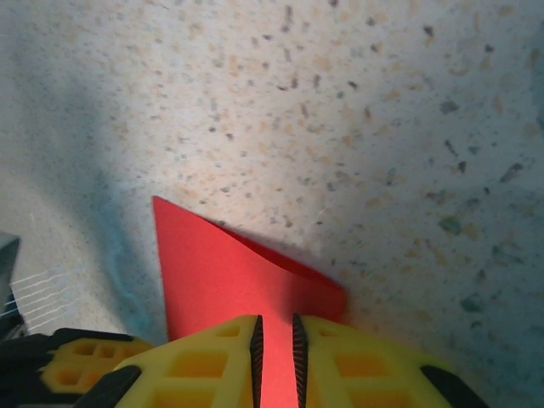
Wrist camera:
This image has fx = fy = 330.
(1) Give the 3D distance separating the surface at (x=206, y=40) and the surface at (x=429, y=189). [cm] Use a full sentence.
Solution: The Euclidean distance from the surface at (x=206, y=40) to the surface at (x=429, y=189) measures 7.6 cm.
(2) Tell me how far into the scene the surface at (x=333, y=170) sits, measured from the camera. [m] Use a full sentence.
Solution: The camera is separated from the surface at (x=333, y=170) by 0.081 m.
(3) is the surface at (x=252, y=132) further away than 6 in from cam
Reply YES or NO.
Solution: NO
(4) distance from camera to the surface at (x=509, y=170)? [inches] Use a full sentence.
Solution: The surface at (x=509, y=170) is at a depth of 2.3 in.
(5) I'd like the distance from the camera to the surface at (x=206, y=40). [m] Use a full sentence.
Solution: From the lens, the surface at (x=206, y=40) is about 0.098 m away.
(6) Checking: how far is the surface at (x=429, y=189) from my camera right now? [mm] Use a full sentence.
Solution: The depth of the surface at (x=429, y=189) is 67 mm.
